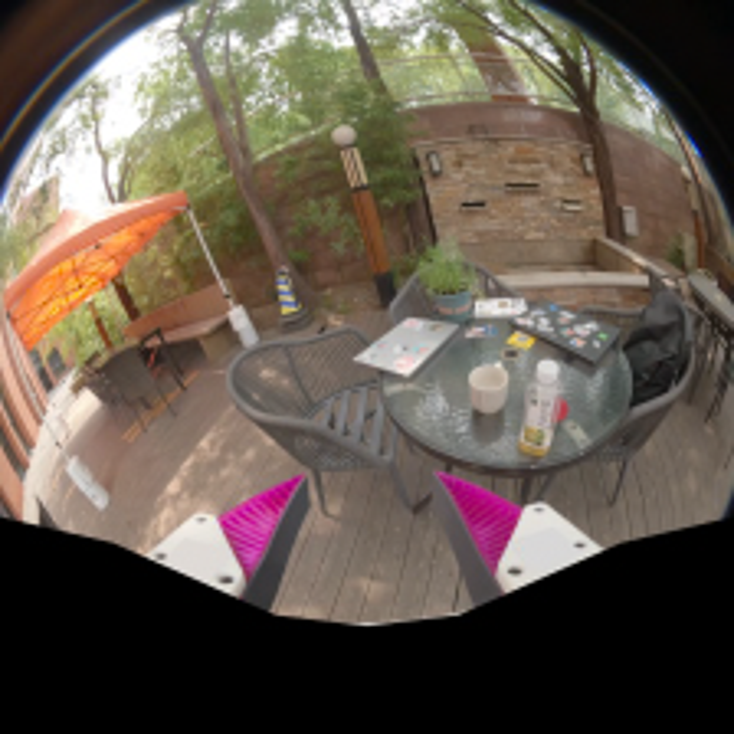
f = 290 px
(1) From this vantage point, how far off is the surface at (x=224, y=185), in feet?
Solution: 8.7 ft
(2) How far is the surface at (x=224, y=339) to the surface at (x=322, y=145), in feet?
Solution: 8.7 ft
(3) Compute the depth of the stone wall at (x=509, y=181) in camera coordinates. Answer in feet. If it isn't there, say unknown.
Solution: 8.8 ft
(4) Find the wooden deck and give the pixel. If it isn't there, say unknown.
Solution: (x=362, y=542)
